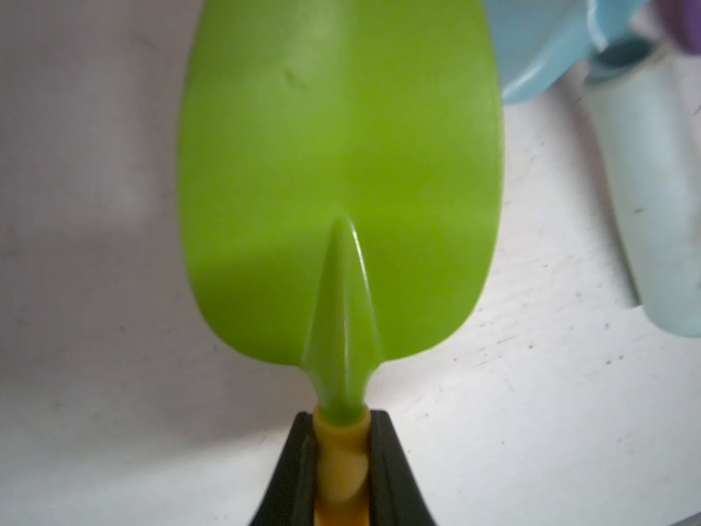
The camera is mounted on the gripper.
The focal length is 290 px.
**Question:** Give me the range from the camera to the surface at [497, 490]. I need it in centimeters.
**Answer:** 13.6 cm

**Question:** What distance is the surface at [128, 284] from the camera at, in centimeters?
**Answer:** 8.8 cm

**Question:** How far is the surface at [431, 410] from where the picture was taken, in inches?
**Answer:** 4.7 in

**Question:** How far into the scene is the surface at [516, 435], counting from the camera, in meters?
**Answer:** 0.131 m

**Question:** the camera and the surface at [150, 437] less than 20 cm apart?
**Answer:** Yes

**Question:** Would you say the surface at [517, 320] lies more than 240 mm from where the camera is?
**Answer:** No

